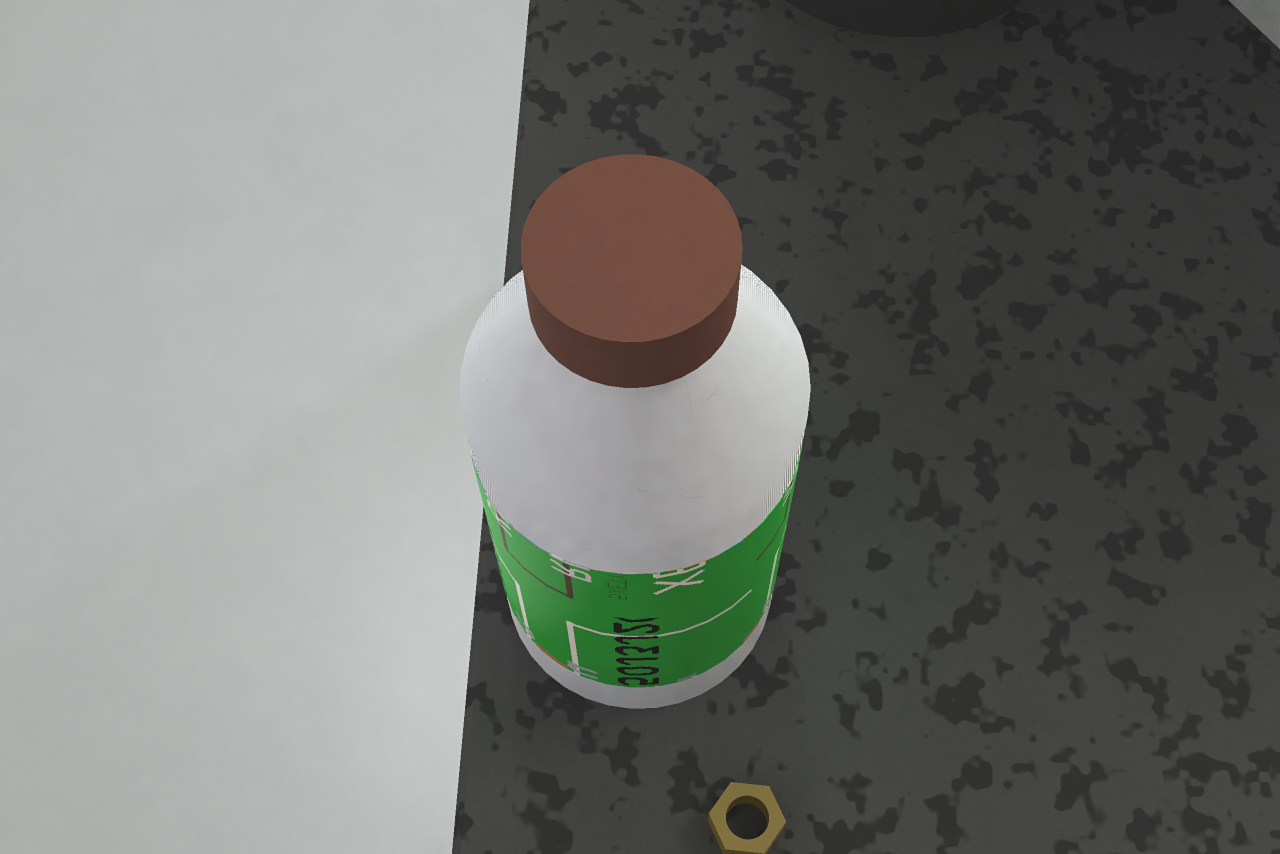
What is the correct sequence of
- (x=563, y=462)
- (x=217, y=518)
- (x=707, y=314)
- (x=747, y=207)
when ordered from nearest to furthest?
(x=707, y=314)
(x=563, y=462)
(x=747, y=207)
(x=217, y=518)

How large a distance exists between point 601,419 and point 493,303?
37 millimetres

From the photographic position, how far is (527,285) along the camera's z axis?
210 mm

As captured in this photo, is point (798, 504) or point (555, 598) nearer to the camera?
point (555, 598)

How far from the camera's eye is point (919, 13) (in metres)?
0.38

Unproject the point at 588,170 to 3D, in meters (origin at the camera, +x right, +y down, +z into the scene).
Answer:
(-0.007, -0.036, 0.216)

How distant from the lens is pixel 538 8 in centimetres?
39.3

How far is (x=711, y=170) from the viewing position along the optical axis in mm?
371

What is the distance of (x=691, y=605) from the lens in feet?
0.86

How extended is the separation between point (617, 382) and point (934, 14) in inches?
8.12

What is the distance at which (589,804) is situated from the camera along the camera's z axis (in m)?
0.30

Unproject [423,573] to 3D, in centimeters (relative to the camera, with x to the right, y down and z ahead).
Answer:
(-16.6, 11.2, 119.2)

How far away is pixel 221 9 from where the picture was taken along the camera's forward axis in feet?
4.72

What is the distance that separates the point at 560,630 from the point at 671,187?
0.10 m

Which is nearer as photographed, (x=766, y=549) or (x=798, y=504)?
(x=766, y=549)

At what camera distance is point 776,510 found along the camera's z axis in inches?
9.92

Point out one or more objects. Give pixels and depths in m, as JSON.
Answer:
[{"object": "nut", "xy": [756, 799], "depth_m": 0.300}]
